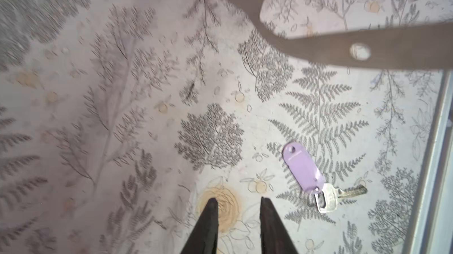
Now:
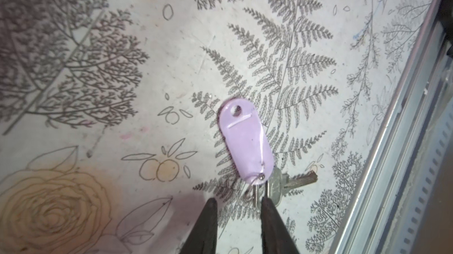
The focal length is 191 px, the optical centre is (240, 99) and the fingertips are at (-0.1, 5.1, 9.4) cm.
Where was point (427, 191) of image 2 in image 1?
out of view
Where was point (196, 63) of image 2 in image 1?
[266, 128]
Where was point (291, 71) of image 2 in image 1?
[324, 118]
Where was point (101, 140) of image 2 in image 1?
[230, 173]
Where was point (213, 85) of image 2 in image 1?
[277, 138]
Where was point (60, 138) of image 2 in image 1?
[216, 173]
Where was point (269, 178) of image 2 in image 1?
[324, 190]
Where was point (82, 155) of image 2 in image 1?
[224, 180]
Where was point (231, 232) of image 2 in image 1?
[305, 227]
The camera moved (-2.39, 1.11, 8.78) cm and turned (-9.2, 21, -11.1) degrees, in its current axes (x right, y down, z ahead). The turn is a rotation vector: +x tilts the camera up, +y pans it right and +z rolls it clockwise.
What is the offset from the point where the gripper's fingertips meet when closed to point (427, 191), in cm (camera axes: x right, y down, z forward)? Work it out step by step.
Same point in image 1: out of view, so can't triangulate
Depth ≈ 22.0 cm
Right of the camera ≈ 21.7 cm
Down from the camera ≈ 9.9 cm
From the fingertips = (right, down, depth) − fingertips = (21.7, 9.9, 22.0) − (-0.1, 5.1, 9.4) = (21.8, 4.8, 12.6) cm
Between the fingers? no
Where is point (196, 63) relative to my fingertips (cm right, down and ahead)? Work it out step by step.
Same point in image 1: (266, 128)
Lens distortion: small, but non-square pixels can throw off triangulation
Depth ≈ 9.4 cm
Right of the camera = (x − centre x) × depth ÷ focal length = (196 − 240) × 9.4 ÷ 191 = -2.2 cm
Down from the camera = (y − centre y) × depth ÷ focal length = (63 − 99) × 9.4 ÷ 191 = -1.8 cm
From the fingertips = (right, down, depth) − fingertips = (-2.2, -1.8, 9.4) − (-0.1, 5.1, 9.4) = (-2.1, -6.9, 0.0) cm
Between the fingers? no
